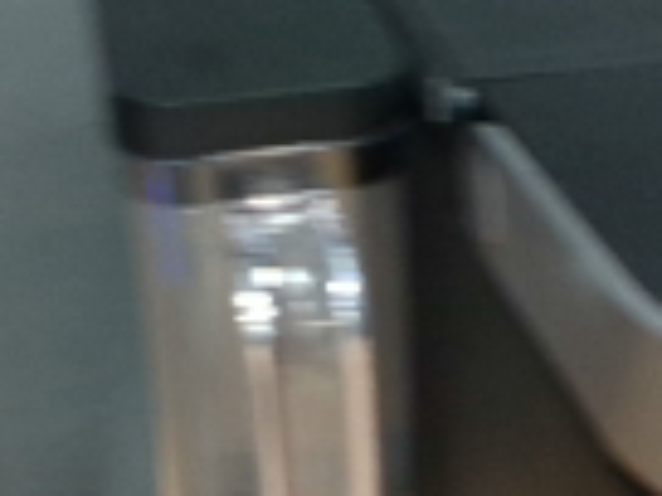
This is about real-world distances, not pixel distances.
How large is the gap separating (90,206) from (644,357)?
1.321 feet

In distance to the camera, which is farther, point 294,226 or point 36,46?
point 36,46

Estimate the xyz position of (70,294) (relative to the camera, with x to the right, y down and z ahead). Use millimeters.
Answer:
(-113, 20, 643)

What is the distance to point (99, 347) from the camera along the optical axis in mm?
656

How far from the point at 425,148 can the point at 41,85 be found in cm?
27.0

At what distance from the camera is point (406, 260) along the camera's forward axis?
40.1 centimetres

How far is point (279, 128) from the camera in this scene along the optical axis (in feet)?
1.195

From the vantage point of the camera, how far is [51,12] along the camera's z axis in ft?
1.954

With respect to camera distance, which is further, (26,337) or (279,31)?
(26,337)

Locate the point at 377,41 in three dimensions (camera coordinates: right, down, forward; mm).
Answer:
(12, -53, 385)

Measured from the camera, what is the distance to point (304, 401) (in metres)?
0.355

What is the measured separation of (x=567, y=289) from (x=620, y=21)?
4.95 inches

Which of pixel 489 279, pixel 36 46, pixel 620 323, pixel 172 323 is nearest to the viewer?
pixel 620 323

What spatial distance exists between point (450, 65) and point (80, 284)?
1.013 feet

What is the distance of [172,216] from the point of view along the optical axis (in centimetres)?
37.3

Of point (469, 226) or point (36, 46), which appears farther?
point (36, 46)

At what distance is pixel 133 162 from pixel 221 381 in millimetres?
60

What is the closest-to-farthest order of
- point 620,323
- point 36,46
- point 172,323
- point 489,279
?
point 620,323 → point 489,279 → point 172,323 → point 36,46

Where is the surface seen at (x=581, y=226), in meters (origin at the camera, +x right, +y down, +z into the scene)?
(0.049, -0.004, 0.292)

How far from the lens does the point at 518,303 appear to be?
1.072 feet

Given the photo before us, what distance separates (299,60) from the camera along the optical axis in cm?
37.7

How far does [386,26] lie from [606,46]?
2.29 inches

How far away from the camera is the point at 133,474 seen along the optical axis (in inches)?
26.93
